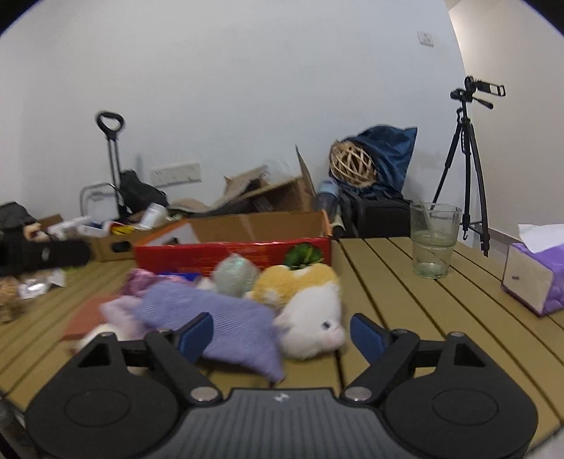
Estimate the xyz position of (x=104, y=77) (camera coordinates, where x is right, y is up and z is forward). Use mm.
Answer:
(-983, 975, 930)

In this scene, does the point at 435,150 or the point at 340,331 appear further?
the point at 435,150

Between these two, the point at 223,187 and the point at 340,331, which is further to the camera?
the point at 223,187

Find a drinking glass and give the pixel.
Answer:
[433,243]

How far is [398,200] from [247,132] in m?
0.69

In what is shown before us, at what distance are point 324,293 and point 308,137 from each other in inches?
38.43

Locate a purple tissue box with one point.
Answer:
(533, 278)

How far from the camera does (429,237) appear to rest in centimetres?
34.3

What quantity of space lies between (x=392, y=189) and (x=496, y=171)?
1685mm

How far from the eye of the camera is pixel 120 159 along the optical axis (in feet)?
3.56

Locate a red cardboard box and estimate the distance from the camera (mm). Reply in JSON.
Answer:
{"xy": [231, 249], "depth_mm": 373}

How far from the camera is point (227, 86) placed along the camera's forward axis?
0.99 m

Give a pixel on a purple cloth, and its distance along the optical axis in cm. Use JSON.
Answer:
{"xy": [225, 321], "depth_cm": 22.3}

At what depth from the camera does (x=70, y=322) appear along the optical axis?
241 millimetres

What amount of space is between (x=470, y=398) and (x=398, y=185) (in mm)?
983

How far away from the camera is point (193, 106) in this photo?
1.01 metres

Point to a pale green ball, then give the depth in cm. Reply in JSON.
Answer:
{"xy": [234, 275], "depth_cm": 32.5}

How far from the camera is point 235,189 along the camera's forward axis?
77.7 centimetres

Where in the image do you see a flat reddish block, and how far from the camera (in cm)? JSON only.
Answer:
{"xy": [88, 317], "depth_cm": 25.0}

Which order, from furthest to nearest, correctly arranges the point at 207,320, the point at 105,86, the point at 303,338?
the point at 105,86 > the point at 303,338 > the point at 207,320

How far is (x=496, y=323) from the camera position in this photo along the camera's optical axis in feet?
0.74

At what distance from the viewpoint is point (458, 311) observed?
0.27 m

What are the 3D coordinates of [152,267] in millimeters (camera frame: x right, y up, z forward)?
(-220, -20, 405)
